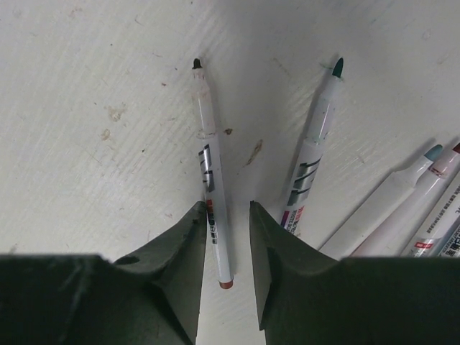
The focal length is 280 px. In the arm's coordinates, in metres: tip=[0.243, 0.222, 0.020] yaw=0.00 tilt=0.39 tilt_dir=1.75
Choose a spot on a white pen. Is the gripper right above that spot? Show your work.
White pen: pixel (210, 152)
Going straight down, the gripper lands at: (228, 207)
Offset right in the image: about -0.008 m
Offset up in the image: about 0.033 m
Image right, in the arm's axes = (cos(yaw), sin(yaw)) = (cos(0.00), sin(0.00)) = (1.000, 0.000)
Image up, in the arm's axes = (-sin(yaw), cos(yaw)) = (0.000, 1.000)
Move = offset right * image right + offset up * image up = -0.008 * (1.000, 0.000) + 0.033 * (0.000, 1.000) = (-0.008, 0.033) m
New position = tip + move = (0.243, 0.222) + (-0.008, 0.033) = (0.235, 0.255) m
Distance to move = sqrt((-0.008)^2 + 0.033^2) = 0.034 m
Lined up (within 0.02 m)? 0.034 >= 0.02, so no
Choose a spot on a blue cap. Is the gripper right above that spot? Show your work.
Blue cap: pixel (435, 151)
Going straight down, the gripper lands at: (228, 207)
Offset right in the image: about 0.092 m
Offset up in the image: about 0.038 m
Image right, in the arm's axes = (cos(yaw), sin(yaw)) = (cos(0.00), sin(0.00)) = (1.000, 0.000)
Image up, in the arm's axes = (-sin(yaw), cos(yaw)) = (0.000, 1.000)
Move = offset right * image right + offset up * image up = 0.092 * (1.000, 0.000) + 0.038 * (0.000, 1.000) = (0.092, 0.038) m
New position = tip + move = (0.243, 0.222) + (0.092, 0.038) = (0.335, 0.260) m
Distance to move = sqrt(0.092^2 + 0.038^2) = 0.100 m
Lined up (within 0.02 m)? 0.100 >= 0.02, so no
